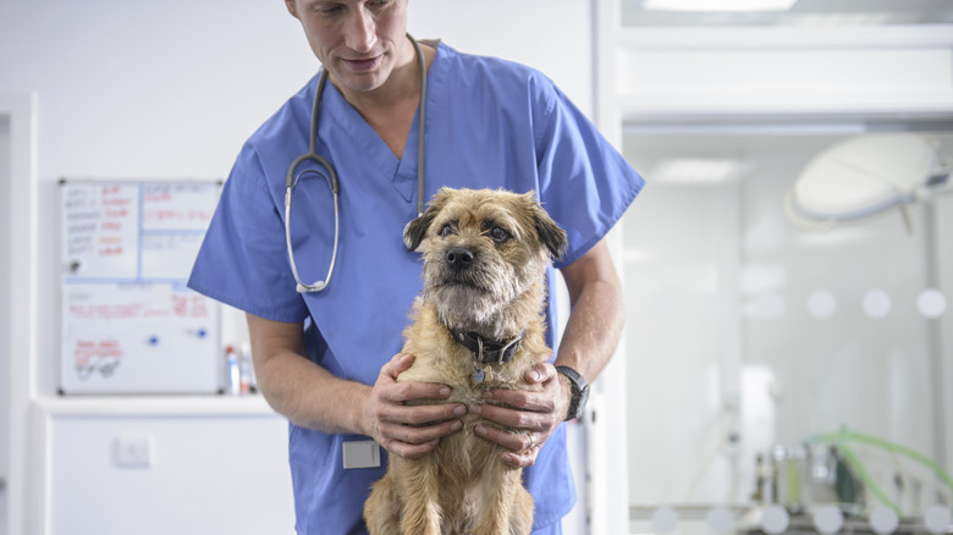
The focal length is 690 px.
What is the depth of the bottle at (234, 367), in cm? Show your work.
Edges: (232, 345), (234, 395)
Actual size: about 23.1 cm
Apparent size = sqrt((234 - 232)^2 + (395 - 345)^2) = 50 px
Distance from the camera = focal length * actual size / apparent size = 690 * 23.1 / 50 = 318.8 cm
